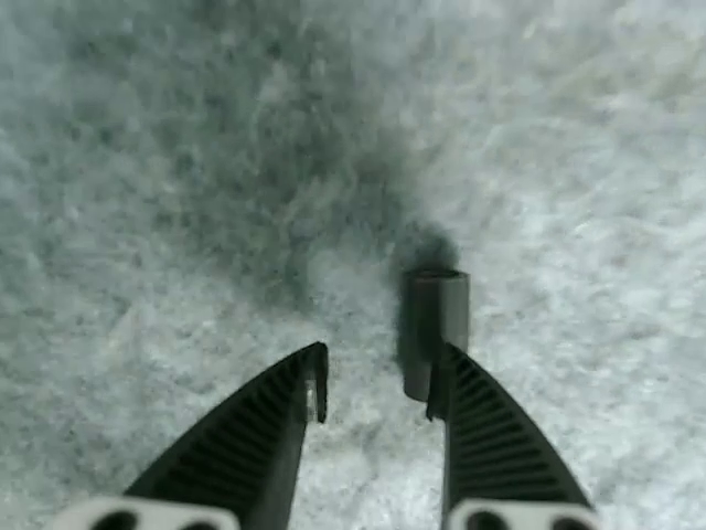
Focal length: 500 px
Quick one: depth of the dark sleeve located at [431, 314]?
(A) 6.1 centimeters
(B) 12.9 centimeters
B

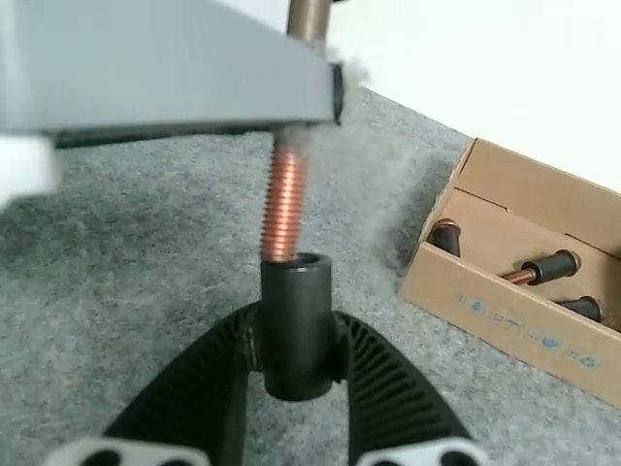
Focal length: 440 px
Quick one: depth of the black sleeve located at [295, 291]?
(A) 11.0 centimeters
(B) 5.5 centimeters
A

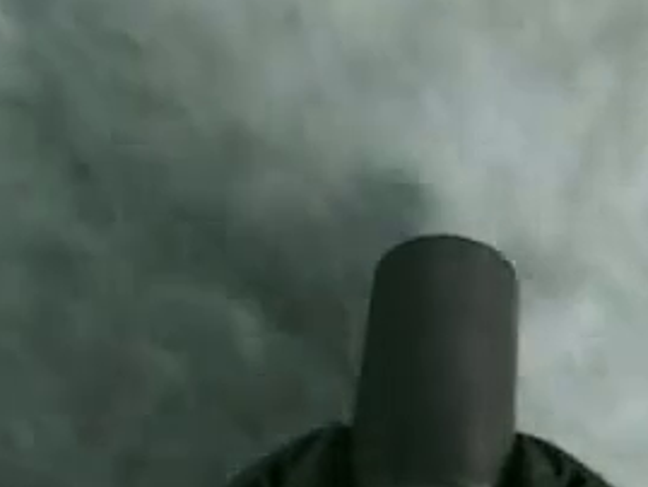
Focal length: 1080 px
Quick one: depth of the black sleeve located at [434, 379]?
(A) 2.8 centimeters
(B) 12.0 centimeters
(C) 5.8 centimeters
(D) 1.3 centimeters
B

